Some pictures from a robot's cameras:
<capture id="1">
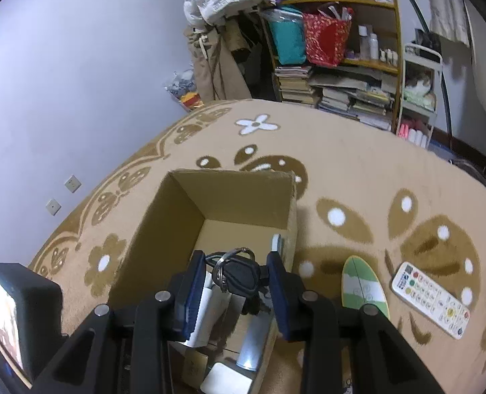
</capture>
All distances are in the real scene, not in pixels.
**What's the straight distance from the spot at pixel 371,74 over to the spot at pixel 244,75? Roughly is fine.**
They're about 73 centimeters apart.

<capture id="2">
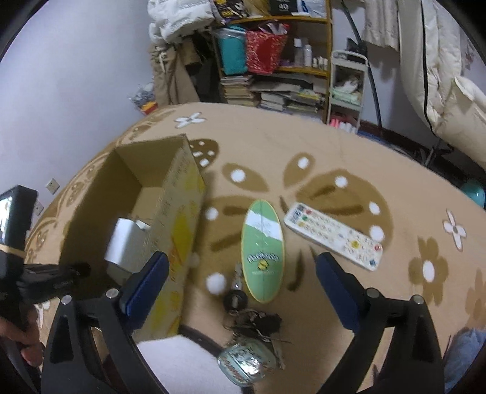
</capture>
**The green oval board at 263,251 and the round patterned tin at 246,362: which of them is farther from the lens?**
It would be the green oval board.

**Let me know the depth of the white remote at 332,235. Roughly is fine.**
Maybe 22 centimeters.

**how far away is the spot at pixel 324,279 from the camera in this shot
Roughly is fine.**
9 centimeters, roughly.

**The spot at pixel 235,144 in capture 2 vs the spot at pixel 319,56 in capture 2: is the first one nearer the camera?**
Yes.

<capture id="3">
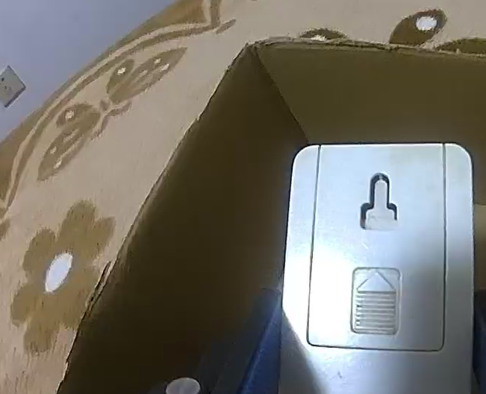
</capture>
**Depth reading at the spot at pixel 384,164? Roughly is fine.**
It's 11 centimeters away.

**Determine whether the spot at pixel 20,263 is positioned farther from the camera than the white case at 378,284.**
Yes.

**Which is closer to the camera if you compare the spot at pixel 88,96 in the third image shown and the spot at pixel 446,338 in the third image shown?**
The spot at pixel 446,338 in the third image shown sits closer.

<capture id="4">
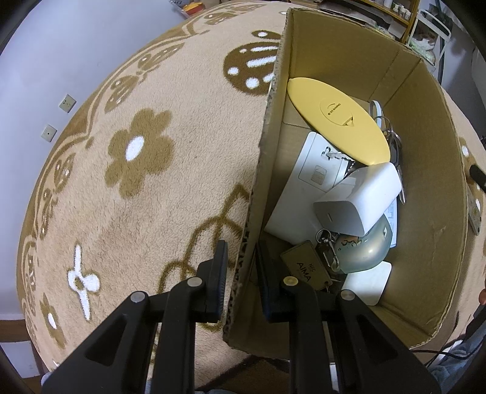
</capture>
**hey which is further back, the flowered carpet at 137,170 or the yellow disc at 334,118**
The flowered carpet is further.

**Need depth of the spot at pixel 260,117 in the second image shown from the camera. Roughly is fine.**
45 centimeters, roughly.

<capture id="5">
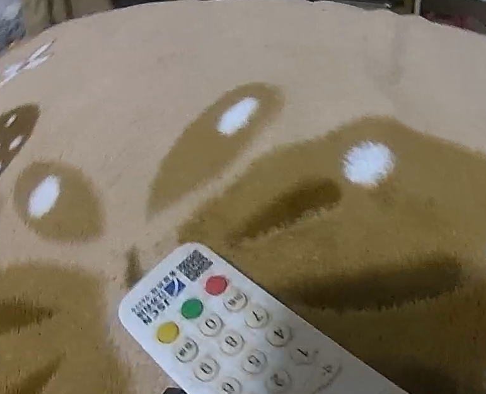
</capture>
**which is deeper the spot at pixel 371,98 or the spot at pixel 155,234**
The more distant is the spot at pixel 371,98.

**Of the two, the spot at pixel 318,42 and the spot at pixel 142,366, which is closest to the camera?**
Should be the spot at pixel 142,366.

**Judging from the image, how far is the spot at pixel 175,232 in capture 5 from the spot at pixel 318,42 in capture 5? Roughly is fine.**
About 17 centimeters.

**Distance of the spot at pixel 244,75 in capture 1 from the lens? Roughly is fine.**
Roughly 110 centimeters.

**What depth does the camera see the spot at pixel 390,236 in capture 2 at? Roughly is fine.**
It's roughly 21 centimeters from the lens.

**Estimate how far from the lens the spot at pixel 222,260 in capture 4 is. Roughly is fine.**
Maybe 9 centimeters.

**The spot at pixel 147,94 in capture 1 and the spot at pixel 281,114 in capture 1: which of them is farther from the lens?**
My answer is the spot at pixel 147,94 in capture 1.

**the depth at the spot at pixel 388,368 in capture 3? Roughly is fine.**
About 10 centimeters.

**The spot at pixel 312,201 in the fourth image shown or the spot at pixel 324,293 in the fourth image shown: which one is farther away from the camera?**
The spot at pixel 312,201 in the fourth image shown, I'd say.

